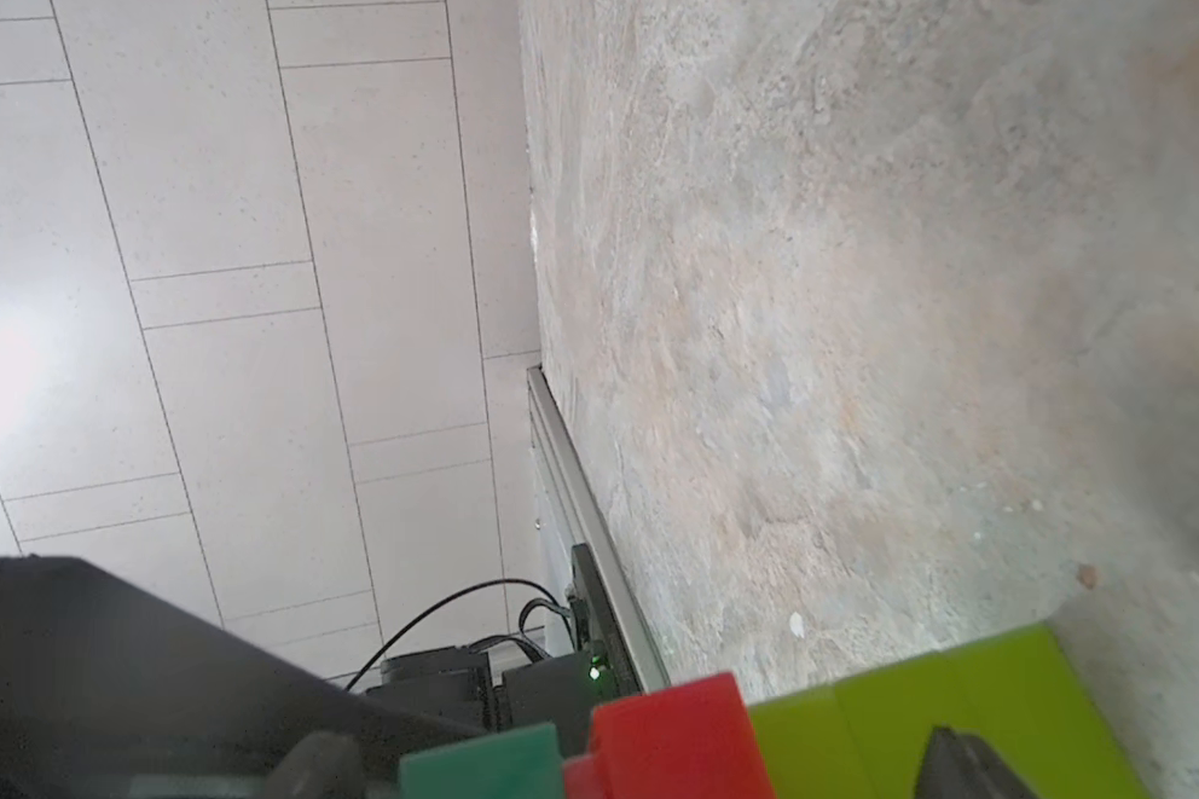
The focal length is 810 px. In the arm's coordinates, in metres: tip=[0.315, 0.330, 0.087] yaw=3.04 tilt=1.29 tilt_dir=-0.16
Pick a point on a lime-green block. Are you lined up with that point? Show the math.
Lime-green block: pixel (1037, 717)
Spot straight below the gripper: (1147, 635)
Gap right in the image ~ -0.004 m
Gap up in the image ~ -0.018 m
Image right, in the arm's axes = (cos(yaw), sin(yaw)) = (cos(3.04), sin(3.04)) = (-0.995, 0.101)
Image up, in the arm's axes = (-sin(yaw), cos(yaw)) = (-0.101, -0.995)
Move = gap right * image right + gap up * image up = -0.004 * (-0.995, 0.101) + (-0.018) * (-0.101, -0.995) = (0.006, 0.018) m
New position = tip + move = (0.315, 0.330) + (0.006, 0.018) = (0.321, 0.348) m
Distance to move = sqrt(0.006**2 + 0.018**2) = 0.019 m
Lined up (within 0.02 m)? 0.019 < 0.02, so yes
